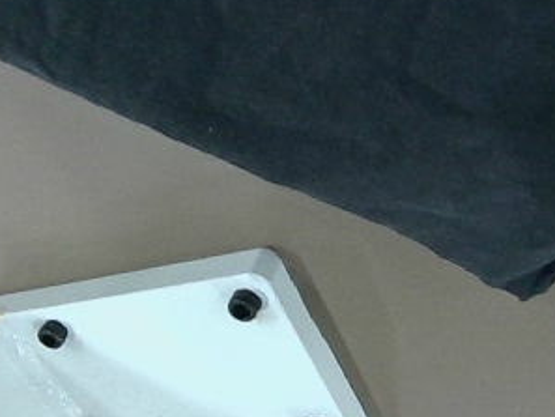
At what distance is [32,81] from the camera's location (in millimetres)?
276

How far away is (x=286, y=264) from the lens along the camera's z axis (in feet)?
0.94

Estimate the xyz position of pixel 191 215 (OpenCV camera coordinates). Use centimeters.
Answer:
(-2.8, 0.3, 28.6)

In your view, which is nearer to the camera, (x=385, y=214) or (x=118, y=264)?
(x=385, y=214)

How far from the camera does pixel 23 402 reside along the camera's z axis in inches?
12.93

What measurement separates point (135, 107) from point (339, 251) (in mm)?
81

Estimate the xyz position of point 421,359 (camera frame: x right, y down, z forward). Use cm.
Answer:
(4.9, 5.2, 29.3)

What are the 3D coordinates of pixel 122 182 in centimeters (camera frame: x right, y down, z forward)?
(-5.1, -0.9, 28.6)

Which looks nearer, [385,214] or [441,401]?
[385,214]

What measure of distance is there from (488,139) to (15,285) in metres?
0.19

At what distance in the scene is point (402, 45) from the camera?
0.21m

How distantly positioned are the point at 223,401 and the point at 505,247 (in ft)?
0.43

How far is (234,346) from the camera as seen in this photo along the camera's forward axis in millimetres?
298

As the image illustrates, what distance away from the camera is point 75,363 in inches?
12.88

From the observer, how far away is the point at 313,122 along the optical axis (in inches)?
8.95

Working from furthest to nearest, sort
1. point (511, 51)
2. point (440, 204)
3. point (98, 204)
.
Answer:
1. point (98, 204)
2. point (440, 204)
3. point (511, 51)

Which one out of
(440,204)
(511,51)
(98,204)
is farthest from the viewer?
(98,204)

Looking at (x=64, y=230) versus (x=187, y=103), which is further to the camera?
(x=64, y=230)

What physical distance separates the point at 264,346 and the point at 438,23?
0.14 m

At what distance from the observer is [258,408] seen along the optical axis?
0.31 metres

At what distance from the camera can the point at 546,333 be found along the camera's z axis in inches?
10.69

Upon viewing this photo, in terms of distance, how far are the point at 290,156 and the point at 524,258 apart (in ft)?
0.23

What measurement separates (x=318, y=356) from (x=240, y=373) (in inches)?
1.20
